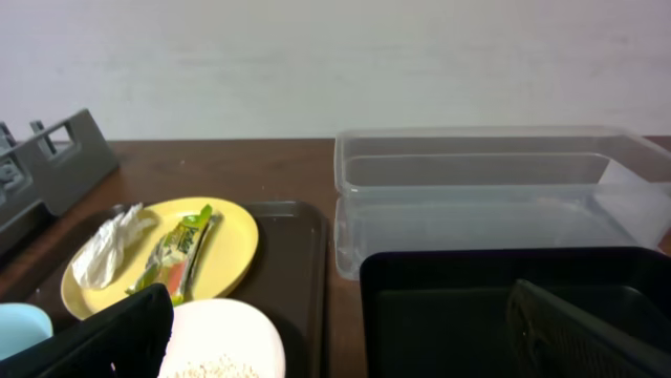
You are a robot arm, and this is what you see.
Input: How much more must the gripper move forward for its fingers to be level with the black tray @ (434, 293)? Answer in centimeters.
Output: 17.5 cm ahead.
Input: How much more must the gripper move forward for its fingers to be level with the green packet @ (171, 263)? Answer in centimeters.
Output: 21.2 cm ahead.
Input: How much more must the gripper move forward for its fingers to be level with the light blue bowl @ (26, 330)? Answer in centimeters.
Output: 11.6 cm ahead.
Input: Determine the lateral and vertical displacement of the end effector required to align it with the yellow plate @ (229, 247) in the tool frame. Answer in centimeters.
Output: The gripper should go 11.4 cm to the left and 14.1 cm down.
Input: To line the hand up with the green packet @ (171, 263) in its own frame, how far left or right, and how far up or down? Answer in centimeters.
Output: The alignment correction needed for the green packet @ (171, 263) in the gripper's frame is 16.7 cm to the left and 14.4 cm down.
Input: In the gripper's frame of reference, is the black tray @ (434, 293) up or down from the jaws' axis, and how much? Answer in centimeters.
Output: For the arm to point straight at the black tray @ (434, 293), its up/down shift in the tool frame is 14.9 cm down.
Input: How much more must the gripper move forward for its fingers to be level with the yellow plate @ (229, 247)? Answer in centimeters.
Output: 23.7 cm ahead.
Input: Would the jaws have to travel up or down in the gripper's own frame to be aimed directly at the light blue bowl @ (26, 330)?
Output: You'd move down.
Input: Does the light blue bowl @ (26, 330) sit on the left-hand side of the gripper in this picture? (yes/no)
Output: yes
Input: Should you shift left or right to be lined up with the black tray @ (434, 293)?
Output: Right, as far as I can tell.
